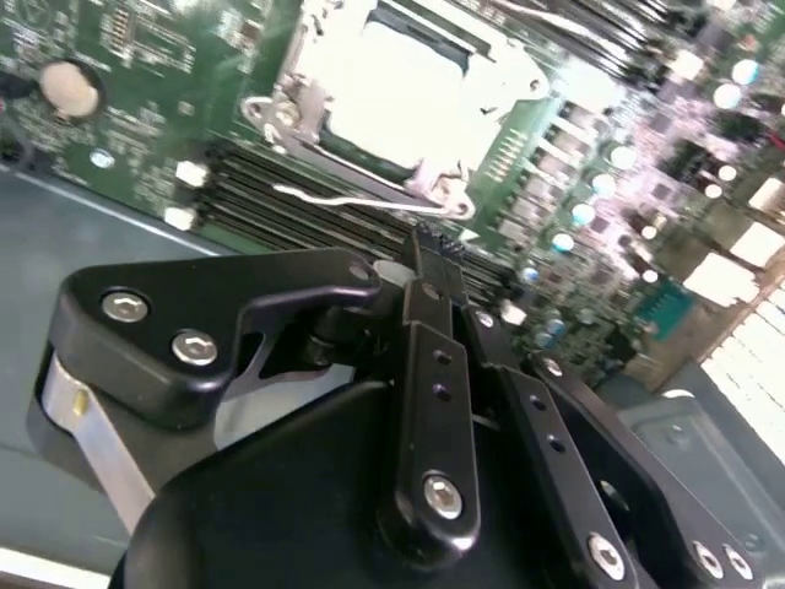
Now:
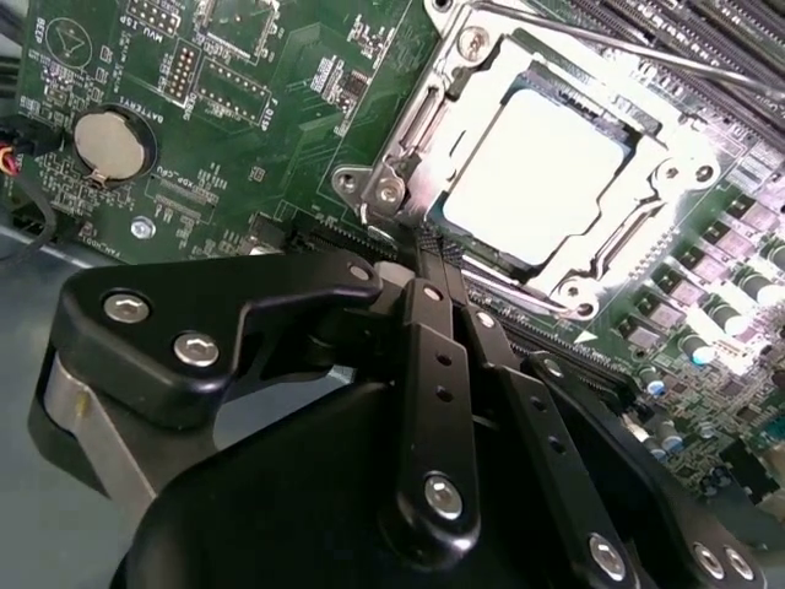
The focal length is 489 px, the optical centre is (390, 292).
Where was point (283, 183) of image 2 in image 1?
[207, 115]
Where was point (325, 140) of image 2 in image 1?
[234, 77]
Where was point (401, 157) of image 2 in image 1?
[290, 85]
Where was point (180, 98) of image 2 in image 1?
[121, 50]
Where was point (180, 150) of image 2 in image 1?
[124, 92]
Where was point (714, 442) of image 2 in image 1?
[596, 328]
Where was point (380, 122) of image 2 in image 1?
[274, 59]
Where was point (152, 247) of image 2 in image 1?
[111, 175]
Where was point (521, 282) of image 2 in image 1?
[402, 186]
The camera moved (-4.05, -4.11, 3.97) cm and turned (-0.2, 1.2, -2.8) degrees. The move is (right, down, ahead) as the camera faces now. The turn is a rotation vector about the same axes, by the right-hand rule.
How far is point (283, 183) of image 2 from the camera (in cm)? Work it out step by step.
In image 1: (207, 115)
Lens distortion: small
Without the rotation = (207, 115) rotated by (0.2, -1.2, 2.8) degrees = (204, 103)
Parallax in y = 103 - 183 = -80 px
Pixels from centre = 103 - 292 = -189 px
Depth = (focal length * move down - pixels from centre * move ahead) / parallax = (489 * (-4.11) - (-189) * 3.97) / (-80) = (-2009.79 - (-750.33)) / (-80) = -1259.46 / (-80) = 15.7 cm
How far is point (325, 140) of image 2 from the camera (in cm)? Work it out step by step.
In image 1: (234, 77)
Lens distortion: small
Without the rotation = (234, 77) rotated by (0.2, -1.2, 2.8) degrees = (233, 66)
Parallax in x = 233 - 325 = -92 px
Pixels from centre = 233 - 390 = -157 px
Depth = (focal length * move right - pixels from centre * move ahead) / parallax = (489 * (-4.05) - (-157) * 3.97) / (-92) = (-1980.45 - (-623.29)) / (-92) = -1357.16 / (-92) = 14.8 cm
